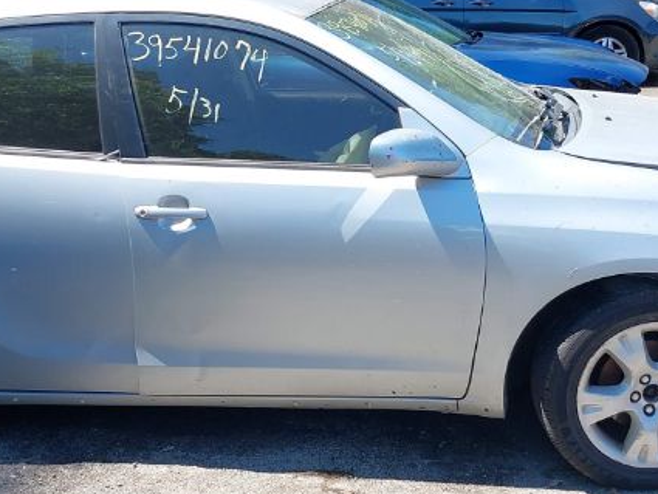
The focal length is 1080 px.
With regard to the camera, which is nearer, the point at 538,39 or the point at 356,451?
the point at 356,451

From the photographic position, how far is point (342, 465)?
12.8 ft

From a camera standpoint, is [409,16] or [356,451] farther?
[409,16]

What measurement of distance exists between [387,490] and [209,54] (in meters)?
1.62

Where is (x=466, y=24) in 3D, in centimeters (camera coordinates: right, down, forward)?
(149, -241, 1160)

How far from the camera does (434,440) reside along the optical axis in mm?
4035

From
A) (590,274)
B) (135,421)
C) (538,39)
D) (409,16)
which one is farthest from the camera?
(538,39)

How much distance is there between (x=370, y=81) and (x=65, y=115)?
1090mm

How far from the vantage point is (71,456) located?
13.3 ft

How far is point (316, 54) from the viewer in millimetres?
3640

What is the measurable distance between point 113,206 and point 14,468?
1087mm

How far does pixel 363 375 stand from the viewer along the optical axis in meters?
3.66

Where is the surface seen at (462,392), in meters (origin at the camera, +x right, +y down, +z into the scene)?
(0.44, 0.48, 3.62)

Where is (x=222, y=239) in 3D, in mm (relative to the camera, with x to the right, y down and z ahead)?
(-355, -26, 3577)

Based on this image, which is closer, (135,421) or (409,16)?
(135,421)

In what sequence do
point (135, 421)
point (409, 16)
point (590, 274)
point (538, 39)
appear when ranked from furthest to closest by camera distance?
1. point (538, 39)
2. point (409, 16)
3. point (135, 421)
4. point (590, 274)

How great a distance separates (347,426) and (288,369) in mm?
612

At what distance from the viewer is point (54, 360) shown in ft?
12.6

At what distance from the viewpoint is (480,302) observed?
348 cm

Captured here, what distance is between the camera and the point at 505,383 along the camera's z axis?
360 cm

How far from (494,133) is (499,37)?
5.04 metres

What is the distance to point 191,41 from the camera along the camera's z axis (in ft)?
12.2

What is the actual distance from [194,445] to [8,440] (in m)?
0.75
